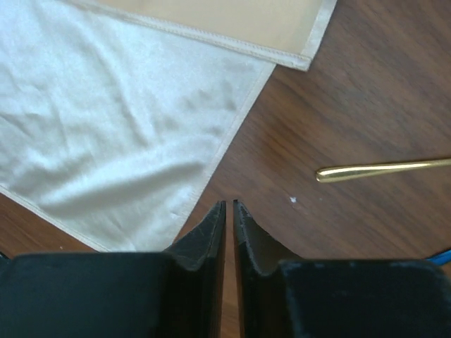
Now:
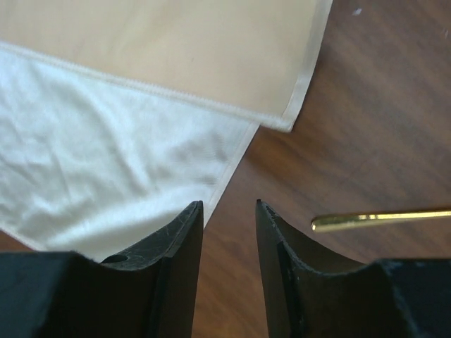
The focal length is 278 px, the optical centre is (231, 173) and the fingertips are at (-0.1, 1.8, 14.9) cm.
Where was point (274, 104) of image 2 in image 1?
[292, 43]
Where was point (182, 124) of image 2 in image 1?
[193, 68]
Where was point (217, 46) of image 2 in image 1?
out of view
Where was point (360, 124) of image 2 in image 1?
[370, 70]
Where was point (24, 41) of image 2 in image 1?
out of view
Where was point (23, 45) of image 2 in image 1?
out of view
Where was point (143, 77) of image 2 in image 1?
[156, 13]
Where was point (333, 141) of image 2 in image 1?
[343, 87]
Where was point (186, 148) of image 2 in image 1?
[195, 95]
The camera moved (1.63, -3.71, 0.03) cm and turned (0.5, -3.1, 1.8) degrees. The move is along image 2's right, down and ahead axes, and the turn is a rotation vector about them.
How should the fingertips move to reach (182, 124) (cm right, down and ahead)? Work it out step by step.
Same point in image 1: (193, 68)
Lens distortion: small
Without the rotation = (193, 68) rotated by (-0.5, 3.1, -1.8) degrees = (205, 72)
Parallax in y = 72 − 124 = -52 px
Pixels from centre = 72 − 173 = -101 px
Depth = (focal length × move down − pixels from centre × move ahead) / parallax = (278 × (-3.71) − (-101) × 0.03) / (-52) = (-1031.38 − (-3.03)) / (-52) = -1028.35 / (-52) = 19.8 cm
Right of the camera = (x − centre x) × depth / focal length = (182 − 231) × 19.8 / 278 = -3.5 cm
Down from the camera = (y − centre y) × depth / focal length = (124 − 173) × 19.8 / 278 = -3.5 cm
From the fingertips = (right, down, depth) − fingertips = (-3.5, -3.5, 19.8) − (-0.1, 1.8, 14.9) = (-3.4, -5.3, 4.9) cm
Would the fingertips close on that exact spot? no
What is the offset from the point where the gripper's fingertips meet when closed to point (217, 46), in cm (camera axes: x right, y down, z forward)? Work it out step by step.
Same point in image 1: out of view, so can't triangulate
Depth ≈ 18.3 cm
Right of the camera = (x − centre x) × depth / focal length = (217 − 231) × 18.3 / 278 = -0.9 cm
Down from the camera = (y − centre y) × depth / focal length = (46 − 173) × 18.3 / 278 = -8.4 cm
From the fingertips = (right, down, depth) − fingertips = (-0.9, -8.4, 18.3) − (-0.1, 1.8, 14.9) = (-0.8, -10.2, 3.4) cm
Would the fingertips close on that exact spot? no
